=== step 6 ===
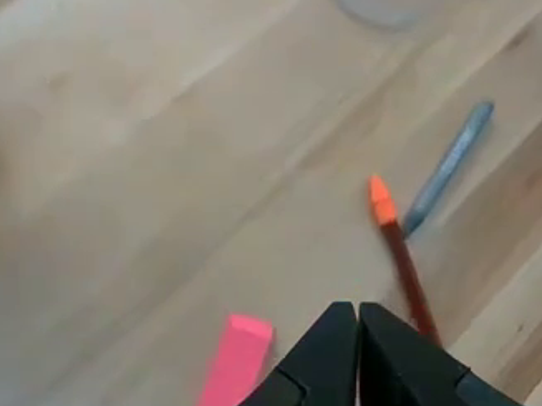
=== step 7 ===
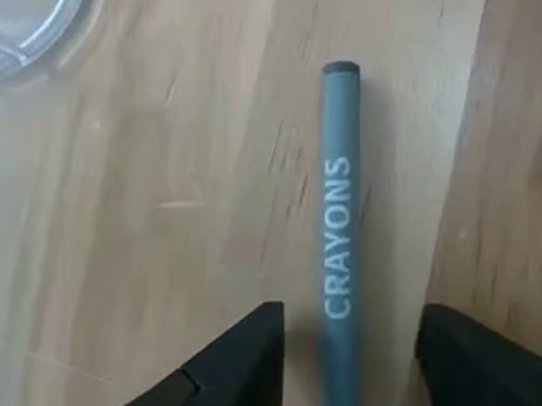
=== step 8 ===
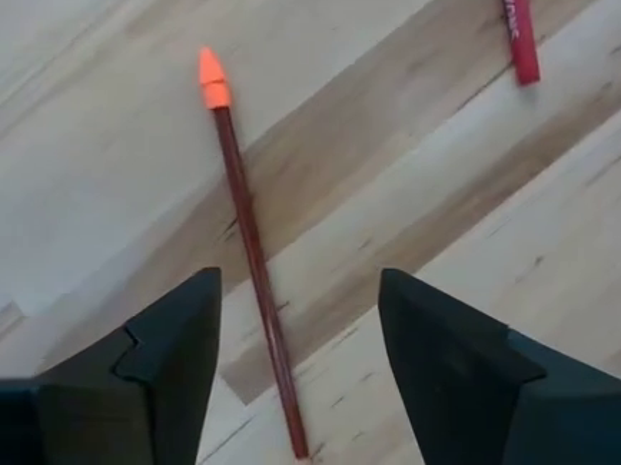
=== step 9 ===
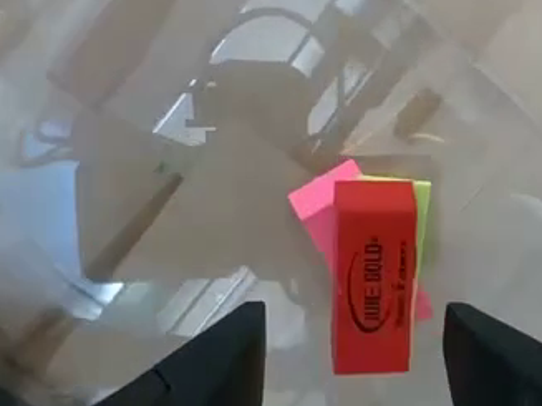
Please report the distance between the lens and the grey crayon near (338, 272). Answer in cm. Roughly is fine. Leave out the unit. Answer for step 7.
10
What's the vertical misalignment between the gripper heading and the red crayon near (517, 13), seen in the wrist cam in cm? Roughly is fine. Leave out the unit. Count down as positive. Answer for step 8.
-7
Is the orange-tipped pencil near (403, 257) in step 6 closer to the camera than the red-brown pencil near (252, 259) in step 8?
No
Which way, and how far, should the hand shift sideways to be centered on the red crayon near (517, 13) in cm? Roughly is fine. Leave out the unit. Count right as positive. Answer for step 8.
9
